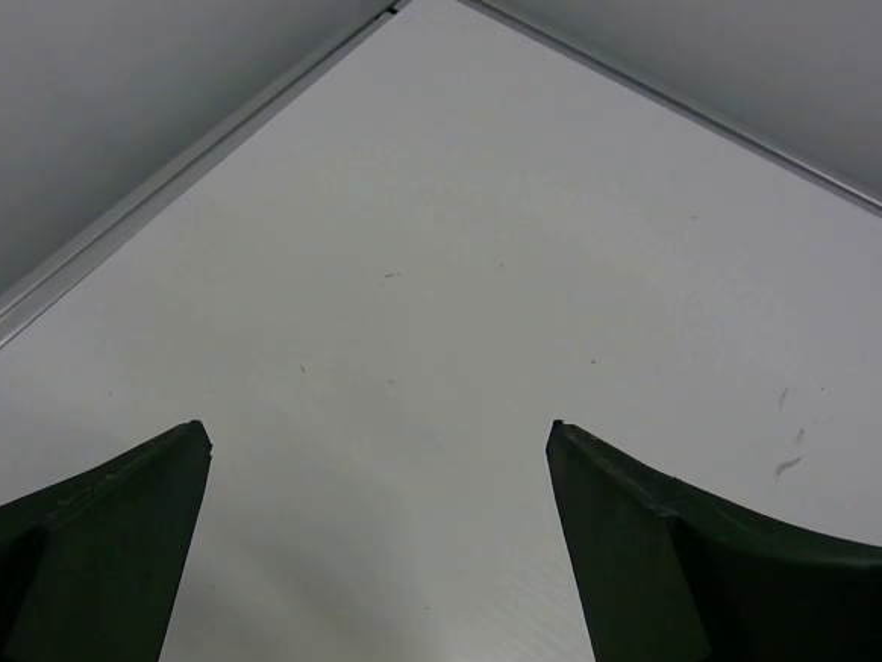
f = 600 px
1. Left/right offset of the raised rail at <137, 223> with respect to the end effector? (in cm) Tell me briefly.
For the raised rail at <137, 223>: 14.3 cm to the left.
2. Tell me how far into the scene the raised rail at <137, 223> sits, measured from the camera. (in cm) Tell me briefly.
Somewhere near 33.8 cm.
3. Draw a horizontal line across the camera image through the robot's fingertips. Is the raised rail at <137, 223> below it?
No.
